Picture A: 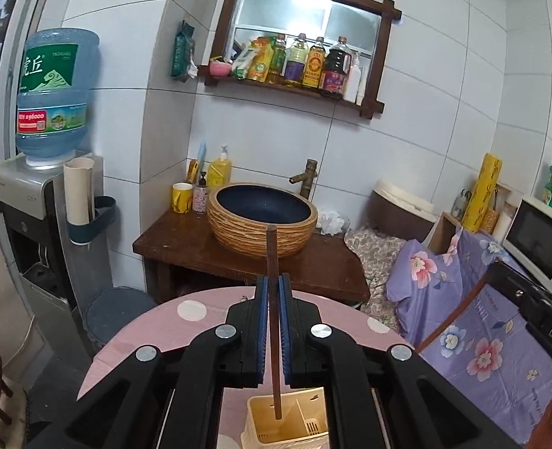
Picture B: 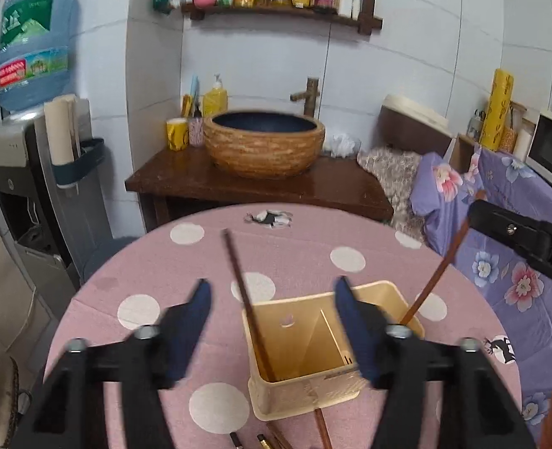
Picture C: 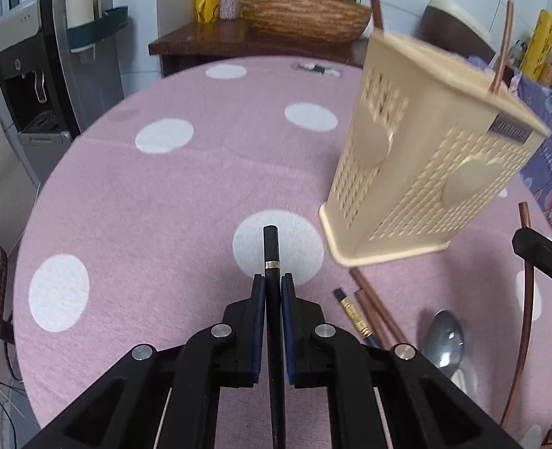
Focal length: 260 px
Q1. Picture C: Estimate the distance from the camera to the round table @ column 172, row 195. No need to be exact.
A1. 8 in

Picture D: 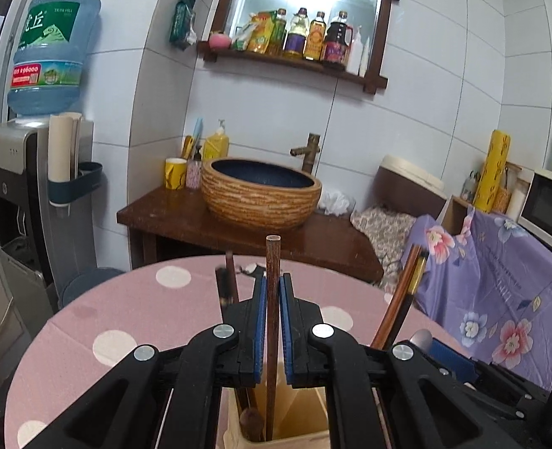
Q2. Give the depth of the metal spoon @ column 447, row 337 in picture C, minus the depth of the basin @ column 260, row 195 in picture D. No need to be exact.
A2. -20 in

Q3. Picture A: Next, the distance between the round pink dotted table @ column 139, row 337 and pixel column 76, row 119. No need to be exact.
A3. 24 in

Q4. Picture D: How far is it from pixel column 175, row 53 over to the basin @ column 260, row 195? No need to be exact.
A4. 24 in

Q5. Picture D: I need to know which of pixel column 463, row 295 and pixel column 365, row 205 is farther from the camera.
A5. Pixel column 365, row 205

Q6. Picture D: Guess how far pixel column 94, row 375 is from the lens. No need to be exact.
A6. 9 in

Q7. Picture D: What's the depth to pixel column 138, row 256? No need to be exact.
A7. 32 in

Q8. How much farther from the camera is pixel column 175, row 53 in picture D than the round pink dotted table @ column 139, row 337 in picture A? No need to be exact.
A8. 10 in

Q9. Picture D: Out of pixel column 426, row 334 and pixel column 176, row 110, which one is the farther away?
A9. Pixel column 176, row 110

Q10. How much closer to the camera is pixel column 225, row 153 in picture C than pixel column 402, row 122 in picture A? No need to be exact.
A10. 28 in

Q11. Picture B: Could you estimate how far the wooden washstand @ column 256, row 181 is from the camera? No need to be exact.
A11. 28 in

